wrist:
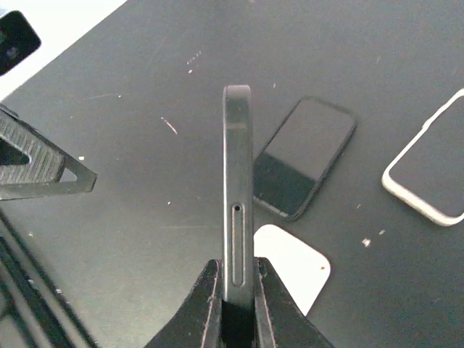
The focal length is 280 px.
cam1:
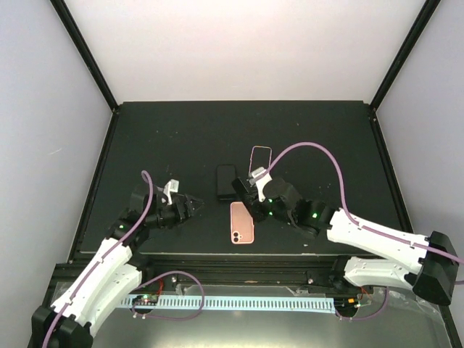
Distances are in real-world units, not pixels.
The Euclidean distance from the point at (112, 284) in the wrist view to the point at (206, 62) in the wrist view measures 329 mm.
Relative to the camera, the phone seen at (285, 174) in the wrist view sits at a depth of 304 mm.
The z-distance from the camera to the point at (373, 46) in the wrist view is 380 mm.
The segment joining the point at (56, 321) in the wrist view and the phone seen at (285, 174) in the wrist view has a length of 283 mm.
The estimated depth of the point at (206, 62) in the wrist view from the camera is 432 mm.
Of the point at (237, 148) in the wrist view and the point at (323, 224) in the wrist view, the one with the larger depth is the point at (323, 224) in the wrist view.
